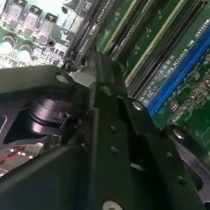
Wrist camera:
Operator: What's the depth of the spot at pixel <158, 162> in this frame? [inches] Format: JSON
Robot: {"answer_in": 4}
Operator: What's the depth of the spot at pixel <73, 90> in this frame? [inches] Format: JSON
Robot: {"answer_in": 5}
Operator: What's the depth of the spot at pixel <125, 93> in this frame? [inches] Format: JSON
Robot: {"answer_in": 6}
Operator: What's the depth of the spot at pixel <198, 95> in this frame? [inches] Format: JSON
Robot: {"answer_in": 6}
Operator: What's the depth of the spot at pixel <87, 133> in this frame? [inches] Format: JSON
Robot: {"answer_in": 4}
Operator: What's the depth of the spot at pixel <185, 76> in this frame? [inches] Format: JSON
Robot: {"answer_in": 7}
